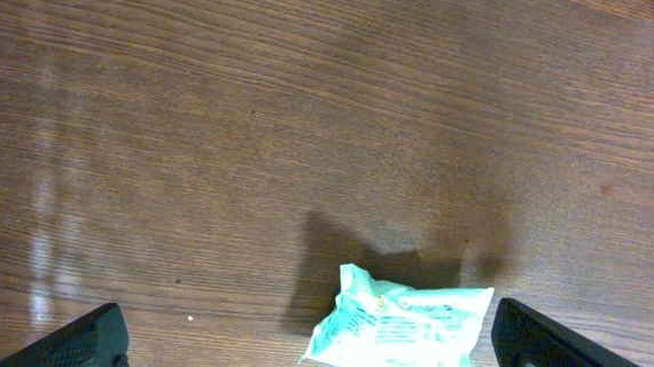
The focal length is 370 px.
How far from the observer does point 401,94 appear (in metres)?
0.262

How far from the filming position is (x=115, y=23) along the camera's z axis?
0.222 meters

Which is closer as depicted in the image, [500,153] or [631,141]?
[500,153]

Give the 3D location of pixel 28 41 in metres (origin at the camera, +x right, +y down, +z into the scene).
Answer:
(-0.178, -0.085, 0.214)

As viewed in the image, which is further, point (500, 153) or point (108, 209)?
point (500, 153)

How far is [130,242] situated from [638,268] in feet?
1.338

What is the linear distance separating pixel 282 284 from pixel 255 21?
0.590 ft

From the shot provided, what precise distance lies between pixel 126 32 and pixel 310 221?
168 millimetres

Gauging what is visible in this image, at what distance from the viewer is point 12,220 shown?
0.226 m

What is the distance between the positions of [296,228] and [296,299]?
0.054 m

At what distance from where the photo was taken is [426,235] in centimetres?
28.2

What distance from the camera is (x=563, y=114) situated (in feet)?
0.946

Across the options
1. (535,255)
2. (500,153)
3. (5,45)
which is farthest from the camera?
(535,255)

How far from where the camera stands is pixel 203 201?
0.247 metres

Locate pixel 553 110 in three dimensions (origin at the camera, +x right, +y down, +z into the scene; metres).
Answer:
(0.170, -0.055, 0.286)

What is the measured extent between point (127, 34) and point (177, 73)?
1.42 inches

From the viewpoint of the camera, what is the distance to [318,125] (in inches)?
10.01

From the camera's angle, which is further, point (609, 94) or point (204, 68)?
point (609, 94)

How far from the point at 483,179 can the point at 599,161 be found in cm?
10.0

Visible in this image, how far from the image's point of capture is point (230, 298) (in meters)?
0.261

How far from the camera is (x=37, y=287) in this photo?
0.771 feet

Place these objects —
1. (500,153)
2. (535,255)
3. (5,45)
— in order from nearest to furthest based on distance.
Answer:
(5,45) → (500,153) → (535,255)

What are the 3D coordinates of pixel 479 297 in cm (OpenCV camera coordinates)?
(11.0, 8.3, 27.2)
